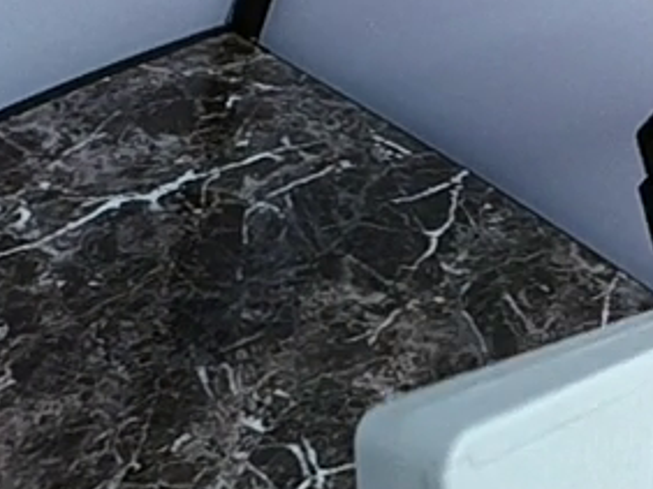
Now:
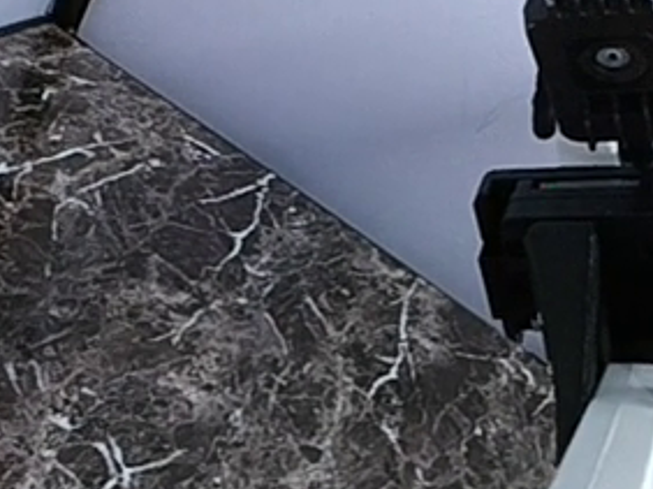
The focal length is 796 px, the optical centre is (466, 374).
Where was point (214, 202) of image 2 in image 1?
[407, 201]
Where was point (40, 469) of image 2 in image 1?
[232, 471]
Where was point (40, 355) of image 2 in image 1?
[232, 358]
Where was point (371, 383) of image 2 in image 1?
hidden
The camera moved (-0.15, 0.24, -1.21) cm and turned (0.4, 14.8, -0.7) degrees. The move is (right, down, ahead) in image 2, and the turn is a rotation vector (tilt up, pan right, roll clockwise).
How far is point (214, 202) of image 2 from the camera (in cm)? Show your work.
Match in image 1: (407, 201)
Lens distortion: too large to triangulate
Depth by eye ~ 64.6 cm
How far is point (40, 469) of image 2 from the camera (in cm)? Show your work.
Match in image 1: (232, 471)
Lens distortion: too large to triangulate
Depth by eye ~ 38.6 cm
